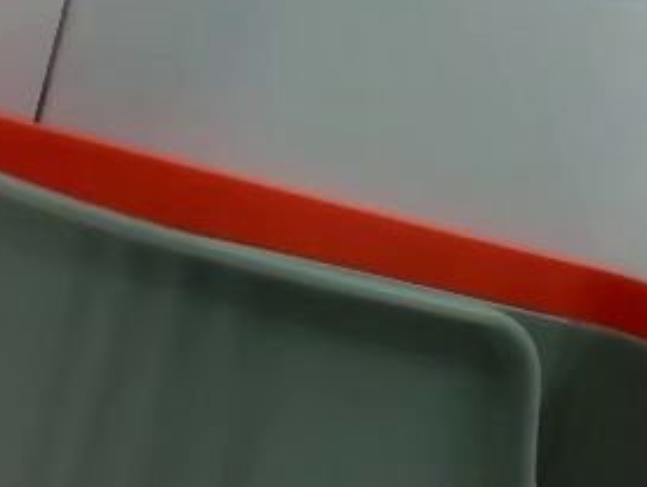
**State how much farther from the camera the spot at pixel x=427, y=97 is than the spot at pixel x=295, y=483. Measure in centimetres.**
around 31.2 cm

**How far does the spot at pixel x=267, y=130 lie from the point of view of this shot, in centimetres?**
around 51.9 cm

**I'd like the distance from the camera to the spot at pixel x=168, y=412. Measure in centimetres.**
around 22.9 cm

